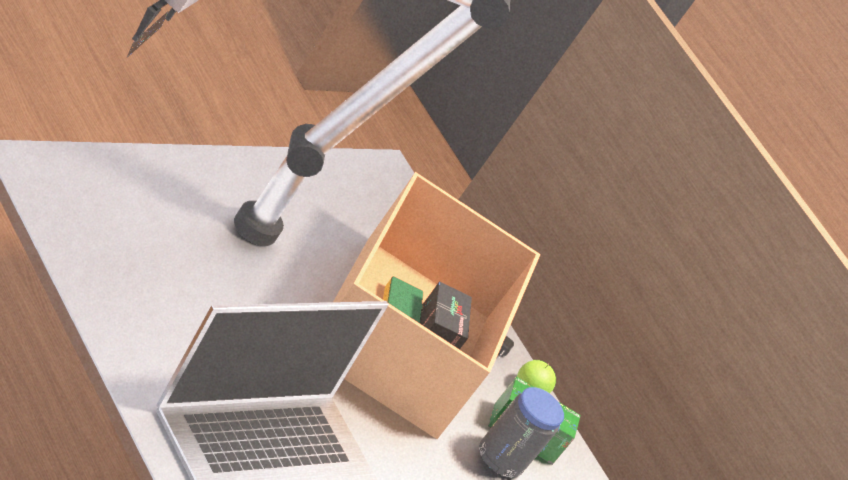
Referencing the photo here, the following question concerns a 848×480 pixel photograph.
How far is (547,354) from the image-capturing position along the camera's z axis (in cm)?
432.1

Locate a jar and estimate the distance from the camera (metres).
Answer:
(521, 432), 3.647 metres

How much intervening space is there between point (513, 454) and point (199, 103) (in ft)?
5.760

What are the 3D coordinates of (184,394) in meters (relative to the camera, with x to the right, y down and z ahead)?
(-0.361, 0.233, 3.394)

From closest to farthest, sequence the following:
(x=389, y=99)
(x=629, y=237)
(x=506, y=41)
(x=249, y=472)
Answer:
(x=249, y=472), (x=389, y=99), (x=629, y=237), (x=506, y=41)

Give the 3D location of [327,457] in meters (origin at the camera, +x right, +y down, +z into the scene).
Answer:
(-0.150, 0.338, 3.499)

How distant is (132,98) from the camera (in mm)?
5040

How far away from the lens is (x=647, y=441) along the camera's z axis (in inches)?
162.68

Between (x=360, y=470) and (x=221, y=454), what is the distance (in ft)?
0.819

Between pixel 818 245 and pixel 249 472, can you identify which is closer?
pixel 249 472

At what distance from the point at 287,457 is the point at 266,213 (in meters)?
0.505

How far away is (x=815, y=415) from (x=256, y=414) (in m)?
0.996

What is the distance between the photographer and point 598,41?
421.5 centimetres

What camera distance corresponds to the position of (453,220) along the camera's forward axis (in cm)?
391.7

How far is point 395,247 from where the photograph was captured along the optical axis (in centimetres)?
397.5

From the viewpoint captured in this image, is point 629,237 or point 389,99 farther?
point 629,237

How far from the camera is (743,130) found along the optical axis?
12.987 feet

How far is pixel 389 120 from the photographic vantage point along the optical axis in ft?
18.102
